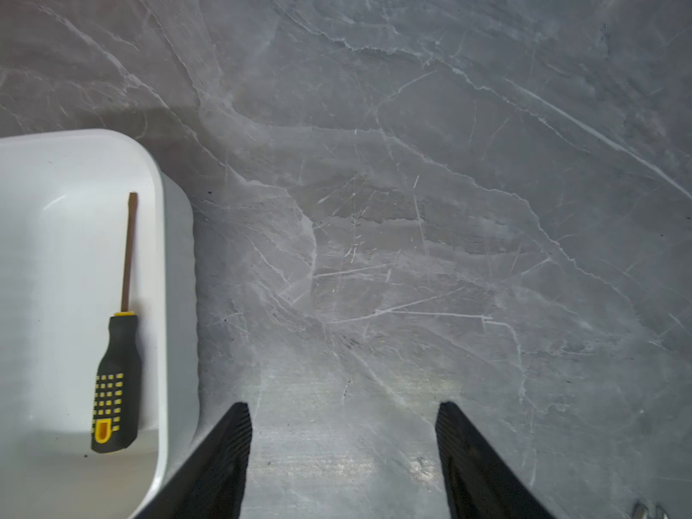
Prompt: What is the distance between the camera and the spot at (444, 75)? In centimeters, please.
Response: 27.0cm.

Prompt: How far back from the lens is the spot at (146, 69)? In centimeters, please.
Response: 27.7cm.

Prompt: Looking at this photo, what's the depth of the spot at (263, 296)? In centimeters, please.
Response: 25.3cm.

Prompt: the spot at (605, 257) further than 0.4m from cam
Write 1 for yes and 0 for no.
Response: 0

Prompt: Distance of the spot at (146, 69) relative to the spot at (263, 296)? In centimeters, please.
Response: 23.4cm.

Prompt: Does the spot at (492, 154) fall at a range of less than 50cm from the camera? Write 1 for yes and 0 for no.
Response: 1

